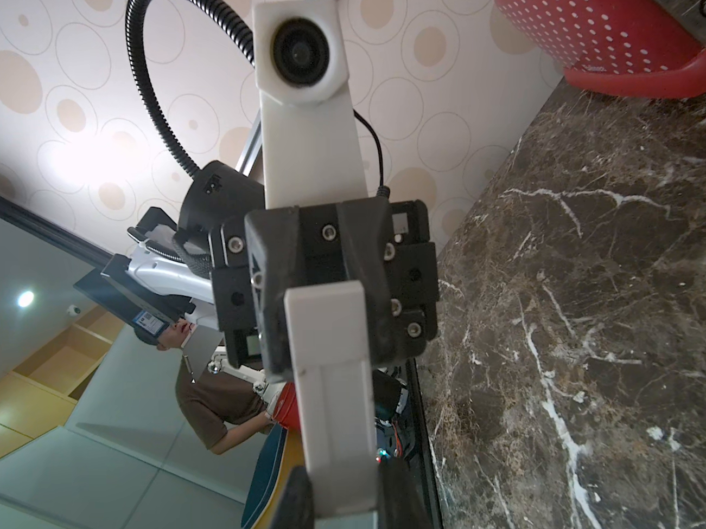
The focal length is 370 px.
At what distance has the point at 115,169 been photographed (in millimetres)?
768

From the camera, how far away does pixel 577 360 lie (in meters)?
0.322

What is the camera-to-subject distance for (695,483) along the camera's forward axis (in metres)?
0.211

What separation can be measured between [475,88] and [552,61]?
13.8 centimetres

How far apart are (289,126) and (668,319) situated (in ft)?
0.975

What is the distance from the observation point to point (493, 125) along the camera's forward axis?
0.707m

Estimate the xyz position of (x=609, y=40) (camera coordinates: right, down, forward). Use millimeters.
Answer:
(237, -193, 343)

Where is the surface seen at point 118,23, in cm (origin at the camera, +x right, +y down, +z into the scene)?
(-42.8, -41.0, 66.5)

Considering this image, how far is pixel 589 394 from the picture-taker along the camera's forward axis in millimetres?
296

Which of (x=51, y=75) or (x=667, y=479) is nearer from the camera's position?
(x=667, y=479)

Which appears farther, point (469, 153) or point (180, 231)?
point (469, 153)

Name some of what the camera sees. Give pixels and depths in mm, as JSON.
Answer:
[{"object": "red toaster", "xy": [619, 22], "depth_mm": 315}, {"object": "white USB drive", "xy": [329, 354], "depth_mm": 85}]

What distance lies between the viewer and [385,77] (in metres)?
0.679

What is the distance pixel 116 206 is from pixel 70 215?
0.115 m

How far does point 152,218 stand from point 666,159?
51.5 centimetres

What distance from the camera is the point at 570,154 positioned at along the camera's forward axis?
1.584 ft

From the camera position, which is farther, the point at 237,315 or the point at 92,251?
the point at 92,251

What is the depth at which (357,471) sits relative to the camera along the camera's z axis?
9.0 cm
